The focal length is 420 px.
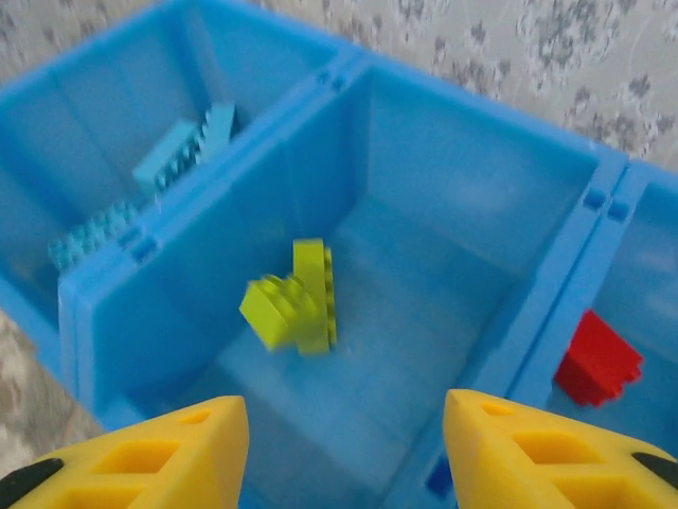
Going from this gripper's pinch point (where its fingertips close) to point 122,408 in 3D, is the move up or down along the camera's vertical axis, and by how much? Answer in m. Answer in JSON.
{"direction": "down", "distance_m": 0.037}

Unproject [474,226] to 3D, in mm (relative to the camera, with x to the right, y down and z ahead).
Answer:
(89, -19, 276)

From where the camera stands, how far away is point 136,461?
7.2cm

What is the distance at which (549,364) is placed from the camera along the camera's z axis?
143 mm

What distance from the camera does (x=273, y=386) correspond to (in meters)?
0.250

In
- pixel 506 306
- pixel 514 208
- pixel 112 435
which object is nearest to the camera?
pixel 112 435

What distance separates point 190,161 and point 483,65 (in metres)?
0.244

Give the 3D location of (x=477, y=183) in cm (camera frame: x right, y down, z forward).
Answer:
(8.3, -4.3, 25.0)

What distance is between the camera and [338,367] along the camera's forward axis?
25.5cm

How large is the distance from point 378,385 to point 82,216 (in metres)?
0.245

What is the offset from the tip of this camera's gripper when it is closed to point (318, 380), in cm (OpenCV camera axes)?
(-1.4, 4.1, 15.8)

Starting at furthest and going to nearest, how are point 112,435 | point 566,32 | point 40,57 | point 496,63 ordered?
point 40,57, point 496,63, point 566,32, point 112,435

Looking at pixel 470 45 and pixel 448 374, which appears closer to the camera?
pixel 448 374

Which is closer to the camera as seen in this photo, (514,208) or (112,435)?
(112,435)

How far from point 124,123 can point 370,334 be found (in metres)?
0.230

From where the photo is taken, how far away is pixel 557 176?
0.211m

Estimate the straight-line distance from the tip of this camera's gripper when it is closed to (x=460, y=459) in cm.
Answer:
2.6

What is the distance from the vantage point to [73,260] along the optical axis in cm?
28.1

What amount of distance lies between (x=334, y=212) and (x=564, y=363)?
171 mm

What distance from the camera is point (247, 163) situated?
0.197 metres

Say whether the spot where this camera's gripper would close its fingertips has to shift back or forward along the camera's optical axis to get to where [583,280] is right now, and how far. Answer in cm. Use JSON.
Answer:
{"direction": "forward", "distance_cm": 6.7}

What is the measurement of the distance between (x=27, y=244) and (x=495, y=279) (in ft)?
1.055

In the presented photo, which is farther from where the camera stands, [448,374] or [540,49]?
[540,49]

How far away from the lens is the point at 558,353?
0.477 feet

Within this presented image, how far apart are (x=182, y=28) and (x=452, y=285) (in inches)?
10.44

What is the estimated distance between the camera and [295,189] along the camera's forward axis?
23.8cm

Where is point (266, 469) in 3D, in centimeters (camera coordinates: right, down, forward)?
(-4.1, 11.8, 22.7)
